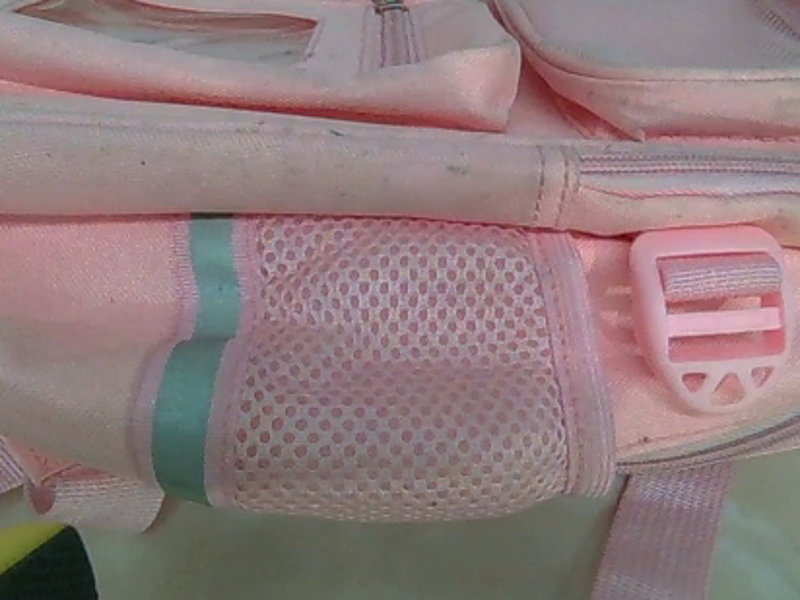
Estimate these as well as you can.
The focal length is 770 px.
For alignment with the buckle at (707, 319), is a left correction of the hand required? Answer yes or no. no
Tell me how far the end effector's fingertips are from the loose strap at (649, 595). Around 10.4 cm, I'd say.
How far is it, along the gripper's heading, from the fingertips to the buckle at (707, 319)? Approximately 7.1 cm.
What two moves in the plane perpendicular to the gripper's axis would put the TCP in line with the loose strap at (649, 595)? Move the gripper 4.3 cm to the right and 7.2 cm down.
